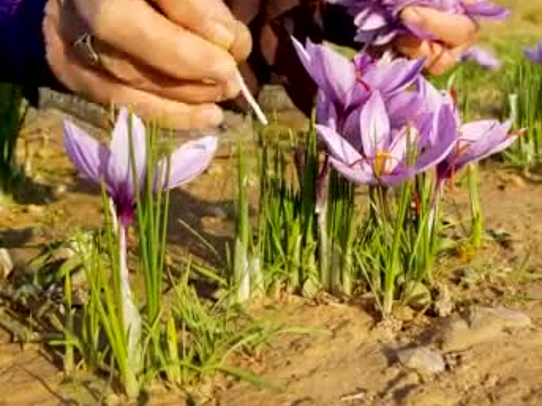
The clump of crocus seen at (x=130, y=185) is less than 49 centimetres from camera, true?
No.

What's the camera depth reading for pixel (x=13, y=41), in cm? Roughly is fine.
About 83 centimetres from the camera.

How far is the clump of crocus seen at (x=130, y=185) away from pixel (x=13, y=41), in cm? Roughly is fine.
The distance is about 14 centimetres.

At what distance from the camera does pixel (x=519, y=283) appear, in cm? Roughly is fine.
The depth is 97 centimetres.

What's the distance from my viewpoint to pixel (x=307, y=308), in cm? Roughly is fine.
90 centimetres from the camera.

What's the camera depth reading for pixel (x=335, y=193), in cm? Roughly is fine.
Estimated at 90 centimetres.

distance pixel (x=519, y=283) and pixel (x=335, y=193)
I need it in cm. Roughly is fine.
~16 centimetres

